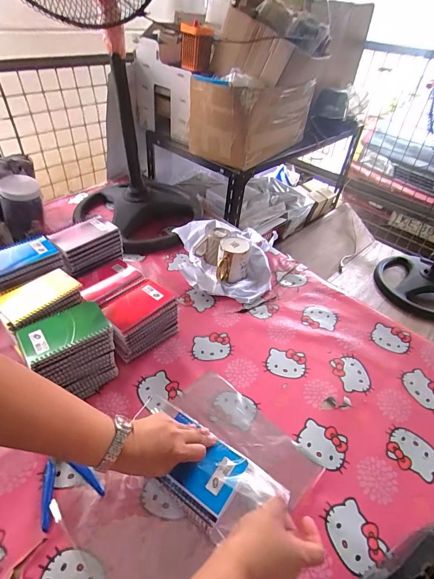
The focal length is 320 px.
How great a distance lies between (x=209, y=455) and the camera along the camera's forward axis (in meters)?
0.470

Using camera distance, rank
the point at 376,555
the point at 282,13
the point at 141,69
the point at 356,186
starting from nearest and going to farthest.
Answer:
the point at 376,555 → the point at 282,13 → the point at 141,69 → the point at 356,186

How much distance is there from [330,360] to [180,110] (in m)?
0.892

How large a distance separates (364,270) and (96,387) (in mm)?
1278

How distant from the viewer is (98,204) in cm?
105.8

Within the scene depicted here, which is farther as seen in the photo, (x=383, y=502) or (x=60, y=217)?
(x=60, y=217)

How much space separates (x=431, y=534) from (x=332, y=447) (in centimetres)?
16.9

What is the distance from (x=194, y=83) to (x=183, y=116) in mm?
166

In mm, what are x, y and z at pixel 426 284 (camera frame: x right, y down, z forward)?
(867, -20, 1328)

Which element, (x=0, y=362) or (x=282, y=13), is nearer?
(x=0, y=362)

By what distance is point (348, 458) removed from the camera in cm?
53.3

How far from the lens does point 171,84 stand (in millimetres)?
980

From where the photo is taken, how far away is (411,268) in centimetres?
145.4

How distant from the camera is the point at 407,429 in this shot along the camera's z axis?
1.877 ft

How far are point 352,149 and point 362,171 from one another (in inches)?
28.30

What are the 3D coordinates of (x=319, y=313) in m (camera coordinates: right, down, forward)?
(0.247, 0.058, 0.771)

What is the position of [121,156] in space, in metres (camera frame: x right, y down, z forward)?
(-0.342, -0.475, 1.150)

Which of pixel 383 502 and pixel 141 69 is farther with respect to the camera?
pixel 141 69

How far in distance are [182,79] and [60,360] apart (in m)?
0.854

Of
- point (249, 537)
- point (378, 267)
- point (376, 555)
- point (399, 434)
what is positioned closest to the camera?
point (249, 537)

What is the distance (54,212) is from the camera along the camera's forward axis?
40.91 inches

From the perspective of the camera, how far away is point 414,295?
4.325 ft

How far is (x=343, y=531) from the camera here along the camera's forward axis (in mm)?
458
